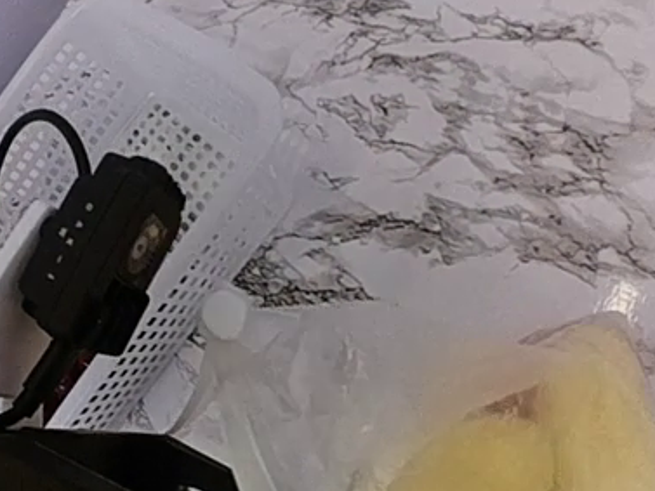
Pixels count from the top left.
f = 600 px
Q: What is the distance between the surface at (480,184) and the surface at (327,16), measured point to point?
Options: 4 cm | 19 cm | 11 cm | 6 cm
A: 19 cm
Q: Out of the surface at (40,32) and the surface at (447,276), which is closer in?
Options: the surface at (40,32) | the surface at (447,276)
A: the surface at (447,276)
Q: What depth does the camera see the surface at (160,4) at?
Options: 113 cm | 26 cm | 55 cm
A: 55 cm
Q: Depth of the surface at (480,184) from the viewer?
Options: 75 cm | 36 cm
A: 36 cm
Q: camera to the surface at (506,89) distance pls
Options: 132 cm | 37 cm | 57 cm | 87 cm
A: 37 cm
Q: Give the depth of the surface at (197,379) relative to the camera.
Options: 74 cm | 39 cm | 271 cm | 141 cm
A: 39 cm
